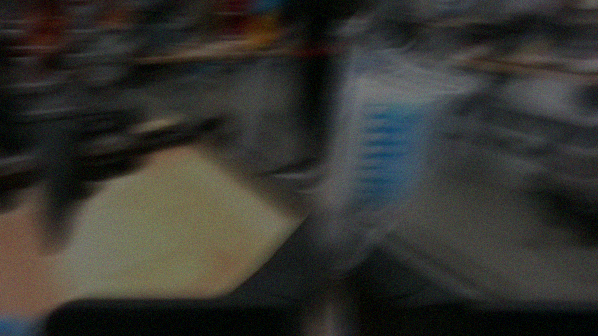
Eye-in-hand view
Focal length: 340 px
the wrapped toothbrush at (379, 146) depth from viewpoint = 0.08 m
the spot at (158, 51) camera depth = 2.12 m
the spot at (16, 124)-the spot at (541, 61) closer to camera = The spot at (16, 124)
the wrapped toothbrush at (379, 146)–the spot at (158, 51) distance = 2.36 m
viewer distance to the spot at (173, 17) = 2.14 m
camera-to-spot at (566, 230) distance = 1.91 m
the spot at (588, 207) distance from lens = 1.95 m
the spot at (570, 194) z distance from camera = 2.08 m
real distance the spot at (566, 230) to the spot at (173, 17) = 2.68 m
